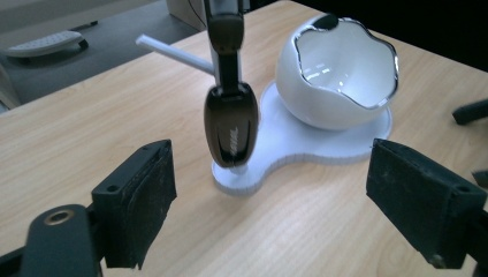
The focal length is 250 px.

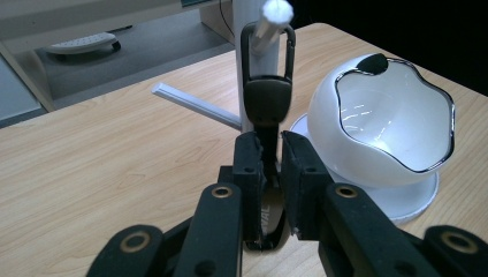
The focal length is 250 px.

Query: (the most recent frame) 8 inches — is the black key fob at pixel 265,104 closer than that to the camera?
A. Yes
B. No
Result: A
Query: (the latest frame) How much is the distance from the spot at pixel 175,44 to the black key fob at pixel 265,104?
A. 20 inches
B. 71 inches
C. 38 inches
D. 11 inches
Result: B
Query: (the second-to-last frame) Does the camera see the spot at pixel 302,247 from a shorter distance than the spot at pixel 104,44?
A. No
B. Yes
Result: B
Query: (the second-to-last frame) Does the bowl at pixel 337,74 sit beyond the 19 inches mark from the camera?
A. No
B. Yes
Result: A
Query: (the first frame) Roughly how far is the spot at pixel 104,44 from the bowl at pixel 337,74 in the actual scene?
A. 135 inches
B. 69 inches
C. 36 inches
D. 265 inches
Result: B
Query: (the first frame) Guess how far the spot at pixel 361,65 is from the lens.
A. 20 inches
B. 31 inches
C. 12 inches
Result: C
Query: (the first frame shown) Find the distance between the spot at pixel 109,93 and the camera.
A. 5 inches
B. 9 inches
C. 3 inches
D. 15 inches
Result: D
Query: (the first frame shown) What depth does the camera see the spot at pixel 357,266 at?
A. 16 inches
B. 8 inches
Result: B
